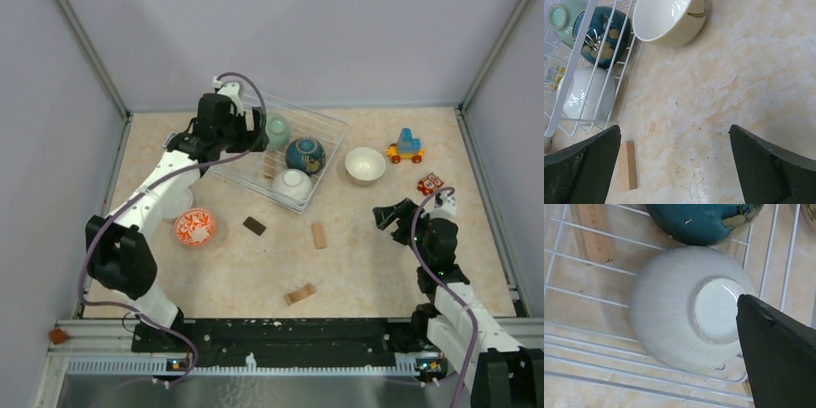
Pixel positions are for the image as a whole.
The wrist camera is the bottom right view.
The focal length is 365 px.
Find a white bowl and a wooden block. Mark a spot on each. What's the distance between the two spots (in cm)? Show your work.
White bowl: pixel (690, 308), depth ≈ 28.6 cm
Wooden block: pixel (593, 223), depth ≈ 35.0 cm
Difference across the image ≈ 11.0 cm
Depth difference = 35.0 - 28.6 = 6.4 cm
Distance = √(difference across the image² + depth difference²) = √(11.0² + 6.4²) = 12.7 cm
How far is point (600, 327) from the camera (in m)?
0.356
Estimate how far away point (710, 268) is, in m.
0.300
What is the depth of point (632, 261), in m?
0.370
